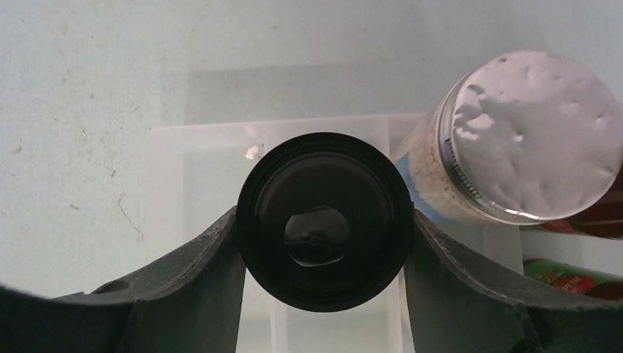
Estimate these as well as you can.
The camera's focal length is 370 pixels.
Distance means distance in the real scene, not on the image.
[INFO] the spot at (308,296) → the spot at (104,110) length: 241 mm
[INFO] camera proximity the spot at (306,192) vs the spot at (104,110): The spot at (306,192)
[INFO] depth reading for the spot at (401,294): 259 mm
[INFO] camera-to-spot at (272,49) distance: 284 mm
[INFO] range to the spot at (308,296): 126 mm
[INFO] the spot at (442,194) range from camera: 144 mm
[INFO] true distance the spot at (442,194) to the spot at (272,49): 194 mm
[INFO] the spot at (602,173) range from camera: 111 mm
